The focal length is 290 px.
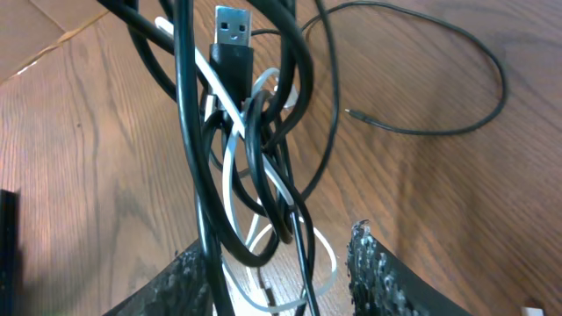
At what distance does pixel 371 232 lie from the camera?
25.6cm

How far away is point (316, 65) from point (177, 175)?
0.225 meters

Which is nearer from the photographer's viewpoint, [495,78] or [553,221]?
[553,221]

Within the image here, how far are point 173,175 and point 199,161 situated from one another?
30.2cm

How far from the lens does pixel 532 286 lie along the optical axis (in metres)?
0.205

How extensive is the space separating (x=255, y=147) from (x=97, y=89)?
0.524 metres

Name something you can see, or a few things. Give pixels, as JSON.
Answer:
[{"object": "black USB plug", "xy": [233, 35]}]

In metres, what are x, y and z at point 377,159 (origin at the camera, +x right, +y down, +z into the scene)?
(0.099, 0.003, 0.286)

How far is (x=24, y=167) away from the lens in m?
0.464

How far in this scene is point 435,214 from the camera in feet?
0.807

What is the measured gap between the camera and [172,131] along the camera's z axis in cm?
39.5

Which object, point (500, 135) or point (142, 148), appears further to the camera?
point (142, 148)

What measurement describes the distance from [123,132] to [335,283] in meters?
0.365

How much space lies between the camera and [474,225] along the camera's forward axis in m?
0.234

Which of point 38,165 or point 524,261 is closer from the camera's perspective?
point 524,261

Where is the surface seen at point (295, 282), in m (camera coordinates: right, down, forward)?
(0.015, 0.113, 0.256)

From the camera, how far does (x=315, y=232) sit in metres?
0.271

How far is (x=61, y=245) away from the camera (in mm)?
363
